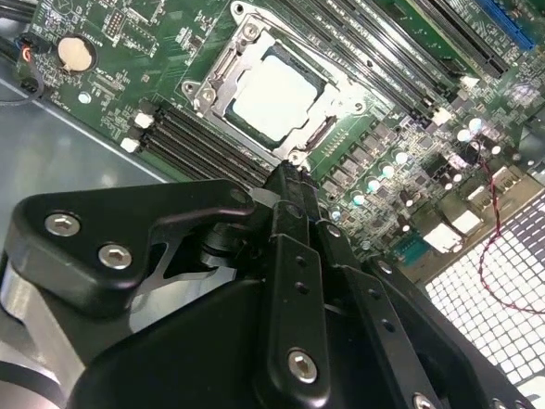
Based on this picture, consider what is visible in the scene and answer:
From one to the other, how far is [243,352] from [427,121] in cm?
20.5

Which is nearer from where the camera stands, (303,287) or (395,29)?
(303,287)

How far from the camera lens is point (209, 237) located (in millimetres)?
106

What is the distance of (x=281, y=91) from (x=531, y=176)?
0.558ft

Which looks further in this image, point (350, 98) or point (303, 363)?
point (350, 98)

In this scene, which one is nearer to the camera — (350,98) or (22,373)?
(350,98)

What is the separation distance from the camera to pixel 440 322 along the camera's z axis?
0.101m

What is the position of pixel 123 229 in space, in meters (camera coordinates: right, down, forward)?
(-0.031, 0.005, 0.076)

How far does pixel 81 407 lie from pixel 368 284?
0.070m

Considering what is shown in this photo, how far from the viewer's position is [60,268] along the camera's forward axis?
6.3 centimetres

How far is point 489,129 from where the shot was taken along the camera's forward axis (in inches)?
9.66

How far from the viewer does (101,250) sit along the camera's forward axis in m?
0.068

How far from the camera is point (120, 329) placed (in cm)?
6.7

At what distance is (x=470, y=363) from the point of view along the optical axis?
0.087 meters

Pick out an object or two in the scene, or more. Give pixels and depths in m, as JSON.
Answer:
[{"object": "cpu cover", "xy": [225, 87], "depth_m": 0.226}, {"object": "green circuit board", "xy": [110, 40], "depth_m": 0.219}]

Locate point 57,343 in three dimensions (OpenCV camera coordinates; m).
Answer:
(-0.038, 0.025, 0.064)

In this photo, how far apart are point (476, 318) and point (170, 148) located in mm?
223

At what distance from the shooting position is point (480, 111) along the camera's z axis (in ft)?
0.785
